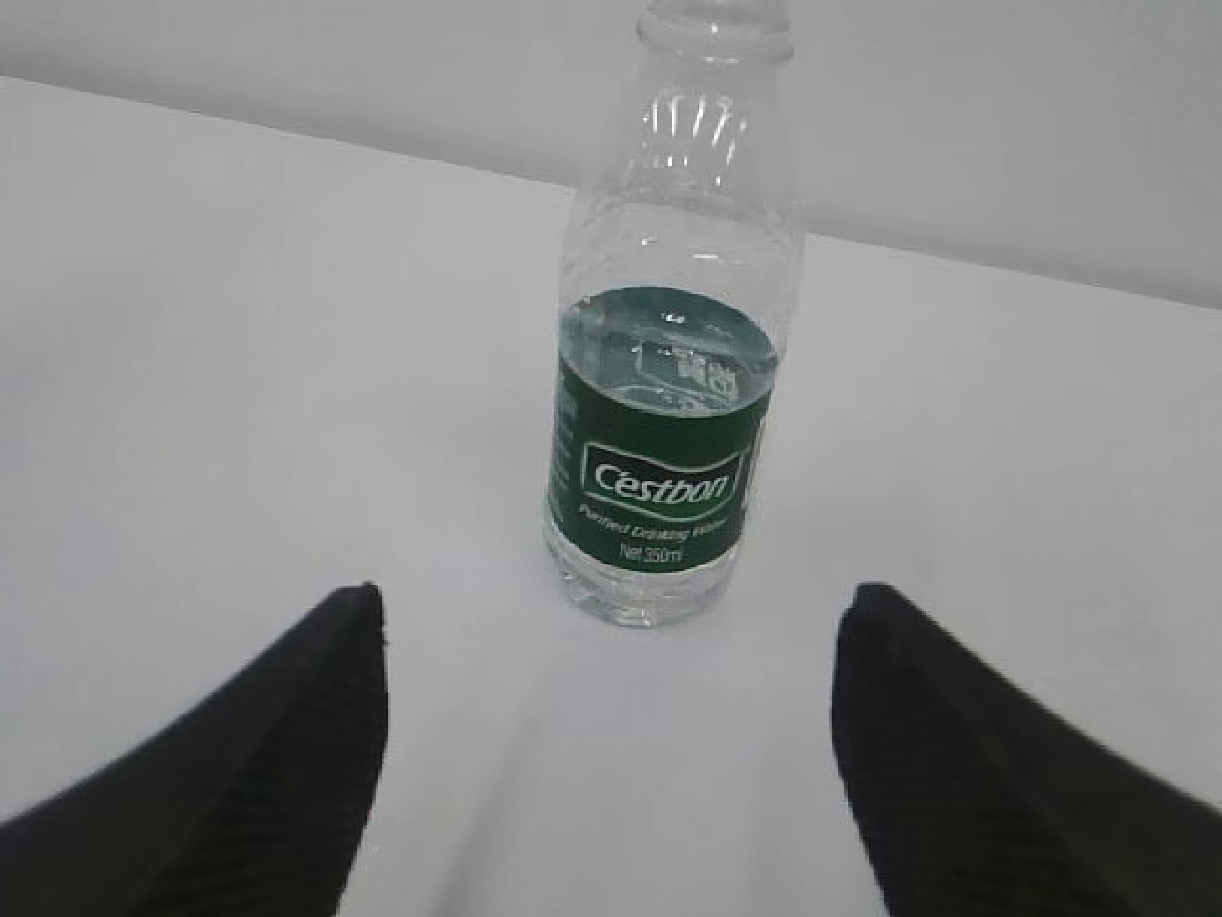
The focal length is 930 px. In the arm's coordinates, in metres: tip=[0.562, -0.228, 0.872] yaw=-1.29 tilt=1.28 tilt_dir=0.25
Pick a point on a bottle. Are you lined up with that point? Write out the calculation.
Bottle: at (680, 266)
Where the gripper would land, going straight down: below the picture
Error right in the picture ≈ 0.021 m
Error up in the picture ≈ 0.108 m
Picture right, in the arm's axes = (cos(yaw), sin(yaw)) = (cos(-1.29), sin(-1.29)) = (0.277, -0.961)
Picture up, in the arm's axes = (-sin(yaw), cos(yaw)) = (0.961, 0.277)
Move = error right × picture right + error up × picture up = 0.021 × (0.277, -0.961) + 0.108 × (0.961, 0.277) = (0.110, 0.010) m
Goal = tip + move = (0.562, -0.228) + (0.110, 0.010) = (0.672, -0.218) m
Distance to move = √(0.110² + 0.010²) = 0.110 m
Lined up (within 0.02 m)? 0.110 ≥ 0.02, so no
